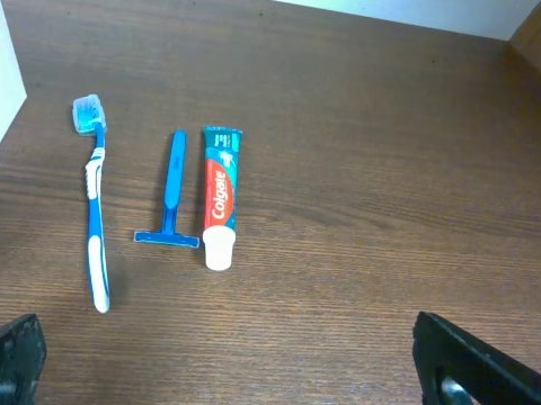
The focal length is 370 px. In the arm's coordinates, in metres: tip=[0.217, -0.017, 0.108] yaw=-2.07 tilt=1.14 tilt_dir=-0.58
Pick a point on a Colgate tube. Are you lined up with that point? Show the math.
Colgate tube: pixel (220, 199)
Going straight down, the gripper lands: below the picture
Gap right in the picture ≈ 0.017 m
Gap up in the picture ≈ 0.137 m
Picture right, in the arm's axes = (cos(yaw), sin(yaw)) = (cos(-2.07), sin(-2.07)) = (-0.479, -0.878)
Picture up, in the arm's axes = (-sin(yaw), cos(yaw)) = (0.878, -0.479)
Move = gap right × picture right + gap up × picture up = 0.017 × (-0.479, -0.878) + 0.137 × (0.878, -0.479) = (0.112, -0.081) m
Goal = tip + move = (0.217, -0.017) + (0.112, -0.081) = (0.329, -0.098) m
Distance to move = √(0.112² + (-0.081)²) = 0.138 m
Lined up (within 0.02 m)? 0.138 ≥ 0.02, so no
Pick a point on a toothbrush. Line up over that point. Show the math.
Toothbrush: pixel (96, 200)
Going straight down, the gripper lands: below the picture
Gap right in the picture ≈ -0.070 m
Gap up in the picture ≈ 0.133 m
Picture right, in the arm's axes = (cos(yaw), sin(yaw)) = (cos(-2.07), sin(-2.07)) = (-0.479, -0.878)
Picture up, in the arm's axes = (-sin(yaw), cos(yaw)) = (0.878, -0.479)
Move = gap right × picture right + gap up × picture up = -0.070 × (-0.479, -0.878) + 0.133 × (0.878, -0.479) = (0.150, -0.002) m
Goal = tip + move = (0.217, -0.017) + (0.150, -0.002) = (0.367, -0.019) m
Distance to move = √(0.150² + (-0.002)²) = 0.150 m
Lined up before moving (within 0.02 m)? 0.150 ≥ 0.02, so no
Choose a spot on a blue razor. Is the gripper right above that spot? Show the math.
Blue razor: pixel (169, 191)
Going straight down, the gripper lands: below the picture
Gap right in the picture ≈ -0.019 m
Gap up in the picture ≈ 0.144 m
Picture right, in the arm's axes = (cos(yaw), sin(yaw)) = (cos(-2.07), sin(-2.07)) = (-0.479, -0.878)
Picture up, in the arm's axes = (-sin(yaw), cos(yaw)) = (0.878, -0.479)
Move = gap right × picture right + gap up × picture up = -0.019 × (-0.479, -0.878) + 0.144 × (0.878, -0.479) = (0.136, -0.052) m
Goal = tip + move = (0.217, -0.017) + (0.136, -0.052) = (0.353, -0.069) m
Distance to move = √(0.136² + (-0.052)²) = 0.146 m
Lined up (within 0.02 m)? 0.146 ≥ 0.02, so no
